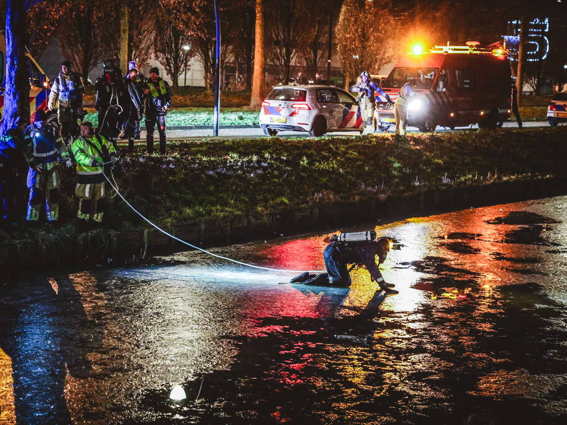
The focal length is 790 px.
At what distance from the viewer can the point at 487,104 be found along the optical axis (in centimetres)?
2645

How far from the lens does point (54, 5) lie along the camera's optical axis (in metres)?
25.0

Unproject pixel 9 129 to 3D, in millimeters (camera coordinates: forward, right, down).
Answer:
(10406, -3631, -1095)

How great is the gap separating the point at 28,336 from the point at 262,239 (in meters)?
5.23

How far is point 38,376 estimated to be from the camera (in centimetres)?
552

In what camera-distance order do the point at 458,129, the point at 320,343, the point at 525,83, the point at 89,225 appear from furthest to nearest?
the point at 525,83, the point at 458,129, the point at 89,225, the point at 320,343

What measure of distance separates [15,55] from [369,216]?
21.4ft

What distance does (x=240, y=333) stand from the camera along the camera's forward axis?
6.68 meters

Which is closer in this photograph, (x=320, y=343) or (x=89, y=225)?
(x=320, y=343)

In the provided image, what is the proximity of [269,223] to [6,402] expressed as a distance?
7.05 meters

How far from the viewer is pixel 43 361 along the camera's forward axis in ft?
19.2

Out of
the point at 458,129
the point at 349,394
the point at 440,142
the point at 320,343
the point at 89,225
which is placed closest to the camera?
the point at 349,394

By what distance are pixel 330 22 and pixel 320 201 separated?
4040 cm

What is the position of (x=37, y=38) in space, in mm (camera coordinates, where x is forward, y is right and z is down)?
(39125, -12227, -8667)

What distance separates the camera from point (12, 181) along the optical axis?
1047 centimetres

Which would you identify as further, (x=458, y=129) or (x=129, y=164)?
(x=458, y=129)

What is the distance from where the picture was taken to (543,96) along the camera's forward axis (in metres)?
71.1

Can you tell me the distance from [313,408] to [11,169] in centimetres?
685

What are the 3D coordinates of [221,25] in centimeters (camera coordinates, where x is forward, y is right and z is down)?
(5412, -428, -1289)

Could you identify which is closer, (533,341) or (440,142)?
(533,341)

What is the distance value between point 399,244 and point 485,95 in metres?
16.6

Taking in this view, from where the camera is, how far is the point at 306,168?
586 inches

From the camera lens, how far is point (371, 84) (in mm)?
22266
